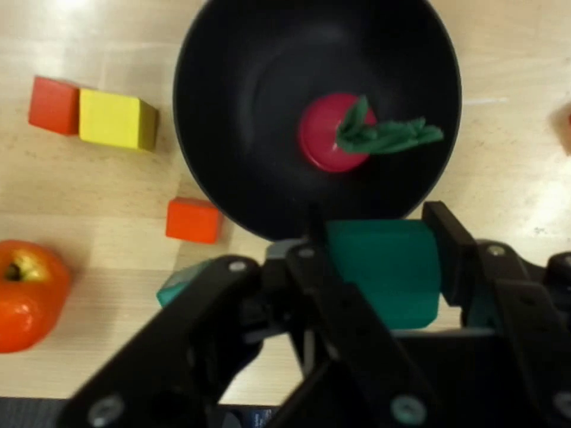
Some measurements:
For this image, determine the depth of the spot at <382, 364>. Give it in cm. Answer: 7.3
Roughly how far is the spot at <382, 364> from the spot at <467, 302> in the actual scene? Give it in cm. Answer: 6.6
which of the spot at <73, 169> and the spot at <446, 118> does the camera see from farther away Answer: spot at <73, 169>
